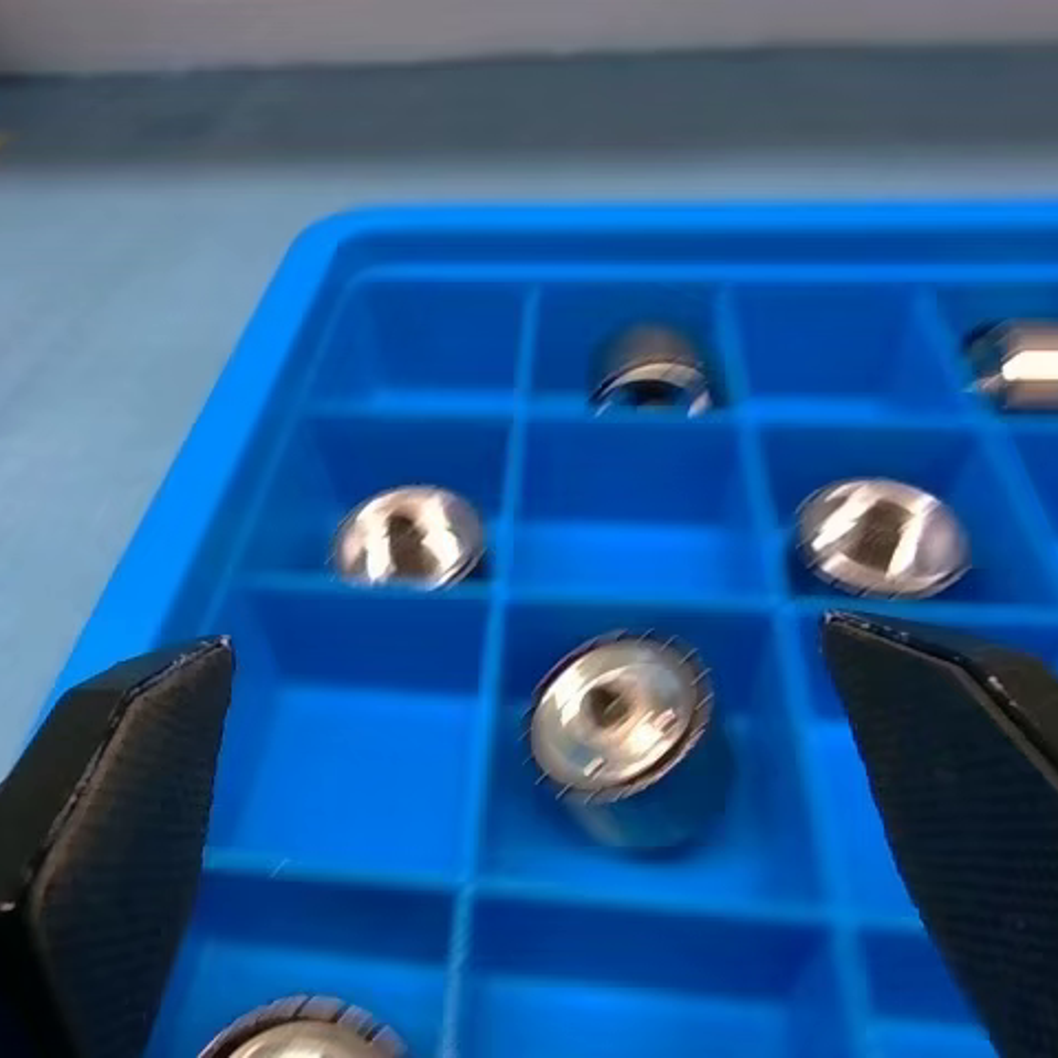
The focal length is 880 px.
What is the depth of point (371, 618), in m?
0.188
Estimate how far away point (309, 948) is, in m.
0.155
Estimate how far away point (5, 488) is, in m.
0.279
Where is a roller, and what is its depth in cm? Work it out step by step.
Pixel: (620, 730)
Edges: (597, 641), (661, 849)
Size in the image = √((661 - 597)² + (849 - 641)²) = 218 px
Actual size ≈ 4.2 cm
Depth = focal length · actual size / size in the image = 880 · 4.2 / 218 = 17.0 cm
